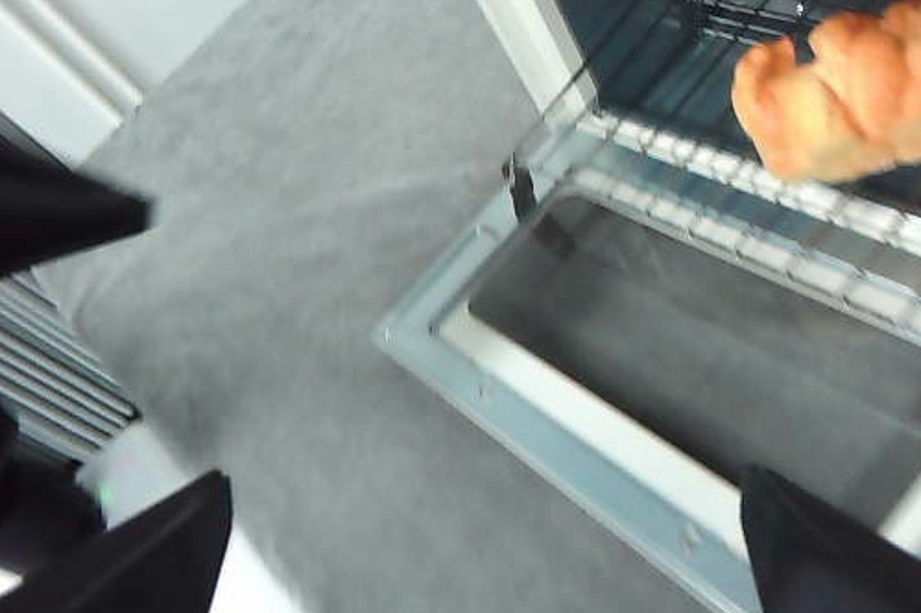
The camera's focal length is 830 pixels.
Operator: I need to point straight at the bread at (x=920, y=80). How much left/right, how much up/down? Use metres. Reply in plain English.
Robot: To line the gripper up with the bread at (x=920, y=80), it should move 0.147 meters to the right and 0.037 meters up.
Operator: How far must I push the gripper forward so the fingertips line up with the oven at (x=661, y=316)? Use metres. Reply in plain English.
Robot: The gripper's remaining advance to be level with the oven at (x=661, y=316) is 0.282 meters.
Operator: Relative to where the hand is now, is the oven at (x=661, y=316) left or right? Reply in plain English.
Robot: The side of the gripper that the oven at (x=661, y=316) is on is the right.
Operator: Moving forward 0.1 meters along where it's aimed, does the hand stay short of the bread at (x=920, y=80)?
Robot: Yes
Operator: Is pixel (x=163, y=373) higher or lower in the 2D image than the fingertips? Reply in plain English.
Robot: Pixel (x=163, y=373) is higher in the 2D image.
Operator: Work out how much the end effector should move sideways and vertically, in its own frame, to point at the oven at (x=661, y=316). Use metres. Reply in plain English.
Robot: To line the gripper up with the oven at (x=661, y=316) in its own frame, it should move 0.089 meters to the right and 0.090 meters down.
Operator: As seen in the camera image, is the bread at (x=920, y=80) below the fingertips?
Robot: No.
